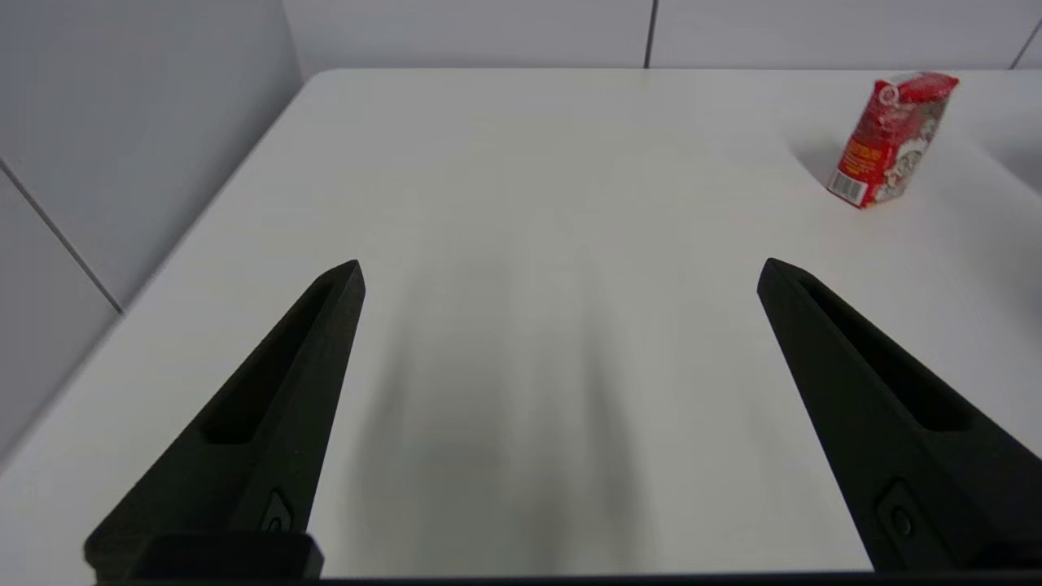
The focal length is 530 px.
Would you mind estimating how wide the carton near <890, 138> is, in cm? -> 5.4
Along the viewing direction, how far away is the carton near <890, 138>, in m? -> 0.358
